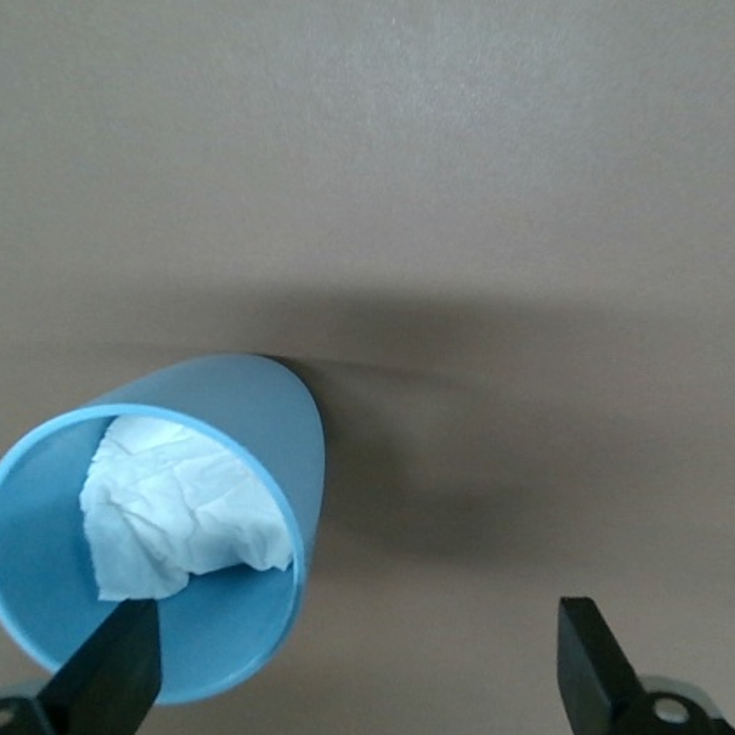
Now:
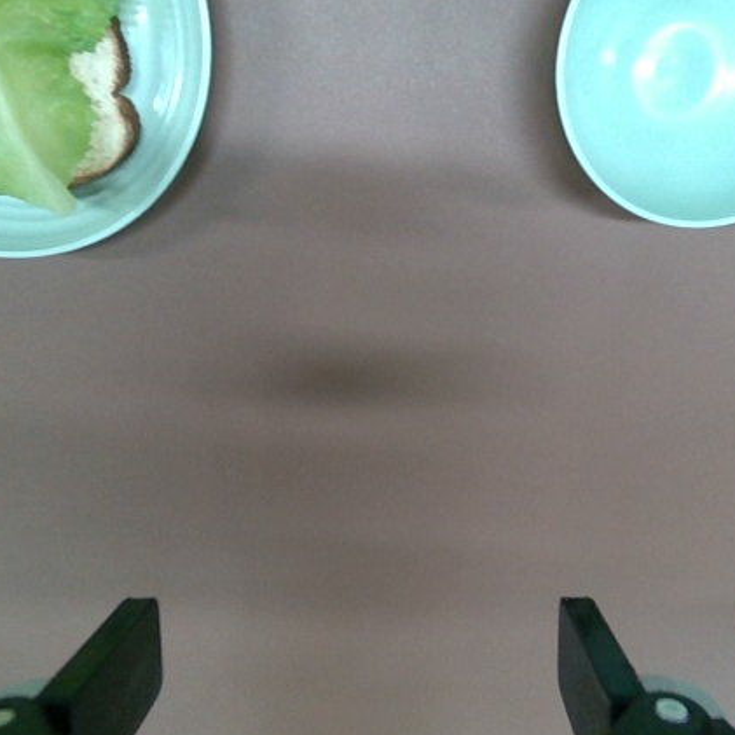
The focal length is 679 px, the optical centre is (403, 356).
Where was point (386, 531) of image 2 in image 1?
hidden
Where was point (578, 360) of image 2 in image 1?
[524, 183]
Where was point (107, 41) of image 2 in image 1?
out of view
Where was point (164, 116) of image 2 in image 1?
out of view
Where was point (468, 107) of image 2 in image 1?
out of view
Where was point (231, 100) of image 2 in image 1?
out of view
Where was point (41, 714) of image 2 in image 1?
on the gripper
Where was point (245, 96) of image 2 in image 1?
out of view
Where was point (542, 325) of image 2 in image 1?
[460, 122]
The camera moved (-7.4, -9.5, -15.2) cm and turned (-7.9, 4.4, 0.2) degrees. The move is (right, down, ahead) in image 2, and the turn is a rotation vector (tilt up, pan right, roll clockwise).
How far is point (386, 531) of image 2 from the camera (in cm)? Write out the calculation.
Same point in image 1: hidden, so can't triangulate
Depth ≈ 41.5 cm
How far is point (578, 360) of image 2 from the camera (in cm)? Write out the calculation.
Same point in image 1: (524, 183)
Lens distortion: small
With the camera's turn undone = (524, 183) rotated by (7.9, -4.4, -0.2) degrees = (474, 81)
Shift in y = 81 - 360 = -279 px
Pixels from centre = 81 - 356 = -275 px
Depth = (focal length · move down - pixels from centre · move ahead) / shift = (679 · (-9.5) - (-275) · (-15.2)) / (-279) = (-6450.5 - 4180) / (-279) = -10630.5 / (-279) = 38.1 cm
